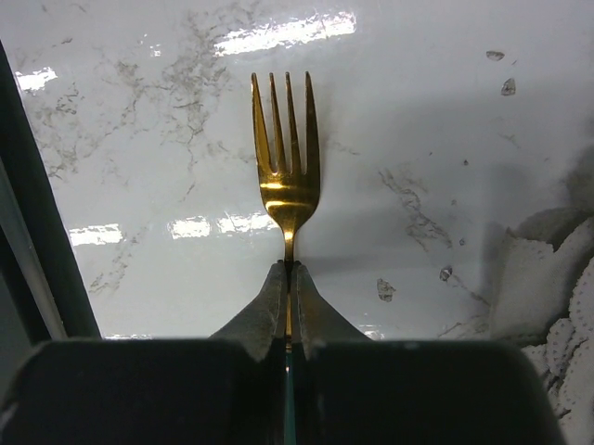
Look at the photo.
the spot at pixel column 410, row 200 camera depth ... 13.7 cm
depth reading for the spot at pixel column 284, row 189 ... 13.7 cm
the spot at pixel column 405, row 222 to the spot at pixel column 410, row 200 dist ... 0.9 cm
measured distance the spot at pixel column 284, row 189 to the spot at pixel column 324, row 14 ... 6.1 cm
the spot at pixel column 405, row 222 depth value ... 14.0 cm
depth to the spot at pixel column 83, row 89 ... 14.0 cm
